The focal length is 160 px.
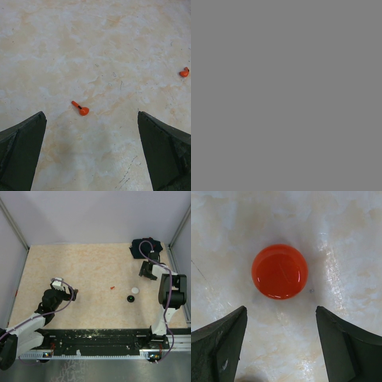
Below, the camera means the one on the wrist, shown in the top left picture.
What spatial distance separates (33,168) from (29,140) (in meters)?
0.025

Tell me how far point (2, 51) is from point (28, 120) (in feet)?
0.710

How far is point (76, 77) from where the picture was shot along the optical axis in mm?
283

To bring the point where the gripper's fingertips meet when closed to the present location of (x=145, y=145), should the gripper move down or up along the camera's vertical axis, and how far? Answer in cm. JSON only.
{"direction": "down", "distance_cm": 2.1}

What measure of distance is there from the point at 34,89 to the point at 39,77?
2.6 centimetres

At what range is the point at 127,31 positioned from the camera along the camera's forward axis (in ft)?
1.193

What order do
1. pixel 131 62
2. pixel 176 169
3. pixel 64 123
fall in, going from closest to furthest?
pixel 176 169
pixel 64 123
pixel 131 62

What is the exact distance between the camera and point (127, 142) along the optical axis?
0.253m

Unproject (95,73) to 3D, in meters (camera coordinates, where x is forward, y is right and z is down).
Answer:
(0.295, -0.001, -0.042)

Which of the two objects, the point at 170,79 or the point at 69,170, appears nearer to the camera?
the point at 69,170

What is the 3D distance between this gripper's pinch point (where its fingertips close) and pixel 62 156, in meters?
0.111

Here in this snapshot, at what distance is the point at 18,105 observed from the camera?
0.783ft

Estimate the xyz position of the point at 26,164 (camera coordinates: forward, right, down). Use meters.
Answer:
(0.104, -0.047, 0.047)

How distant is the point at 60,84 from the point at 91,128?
0.093 meters

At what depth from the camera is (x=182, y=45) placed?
0.385m

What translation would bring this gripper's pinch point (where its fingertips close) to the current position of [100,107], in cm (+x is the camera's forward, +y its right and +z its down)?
(11.8, 1.1, 0.2)

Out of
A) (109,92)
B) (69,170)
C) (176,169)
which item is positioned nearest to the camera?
(176,169)

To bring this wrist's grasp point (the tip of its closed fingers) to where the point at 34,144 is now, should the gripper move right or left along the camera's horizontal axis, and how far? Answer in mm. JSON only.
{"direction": "left", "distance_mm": 43}

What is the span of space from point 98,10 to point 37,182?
14.64 inches

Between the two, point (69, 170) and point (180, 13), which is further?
point (180, 13)

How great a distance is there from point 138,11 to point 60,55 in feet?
0.833

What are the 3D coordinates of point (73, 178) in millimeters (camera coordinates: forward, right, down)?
(214, -31, 116)

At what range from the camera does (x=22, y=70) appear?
26.5 cm

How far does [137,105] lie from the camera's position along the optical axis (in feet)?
0.938

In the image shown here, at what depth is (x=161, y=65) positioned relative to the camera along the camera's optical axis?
0.342 metres

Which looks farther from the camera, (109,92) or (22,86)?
(109,92)

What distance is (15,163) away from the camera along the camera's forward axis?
3.48 inches
